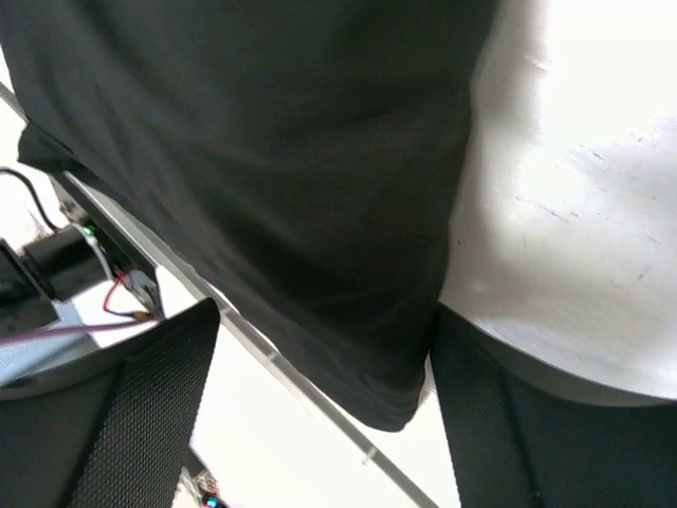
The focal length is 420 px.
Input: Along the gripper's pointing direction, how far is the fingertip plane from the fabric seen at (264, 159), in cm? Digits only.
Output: 0.5
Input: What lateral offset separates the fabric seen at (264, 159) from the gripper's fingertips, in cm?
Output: 1.3 left
